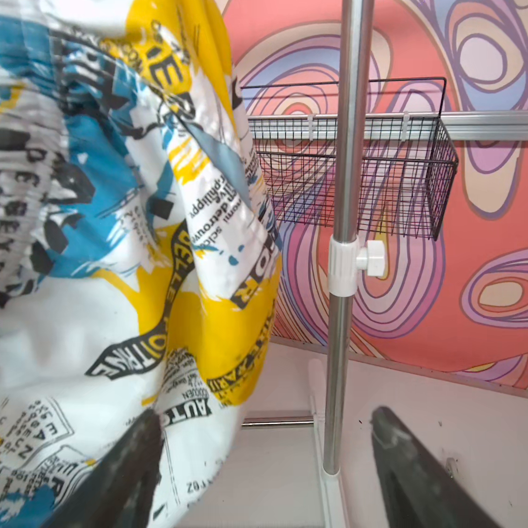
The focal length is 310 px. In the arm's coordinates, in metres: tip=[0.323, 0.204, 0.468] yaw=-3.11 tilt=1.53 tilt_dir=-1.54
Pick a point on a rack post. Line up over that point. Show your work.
Rack post: pixel (345, 195)
Where the gripper would land: below the picture
Error right in the picture ≈ 0.065 m
Error up in the picture ≈ 0.183 m
Picture right, in the arm's axes = (cos(yaw), sin(yaw)) = (cos(-3.11), sin(-3.11)) = (-1.000, -0.032)
Picture up, in the arm's axes = (-sin(yaw), cos(yaw)) = (0.032, -1.000)
Move = error right · picture right + error up · picture up = 0.065 · (-1.000, -0.032) + 0.183 · (0.032, -1.000) = (-0.059, -0.185) m
Target = tip + move = (0.323, 0.204) + (-0.059, -0.185) = (0.264, 0.019) m
Length of the move = √((-0.059)² + (-0.185)²) = 0.194 m
Already lined up (within 0.02 m)? 0.194 ≥ 0.02, so no
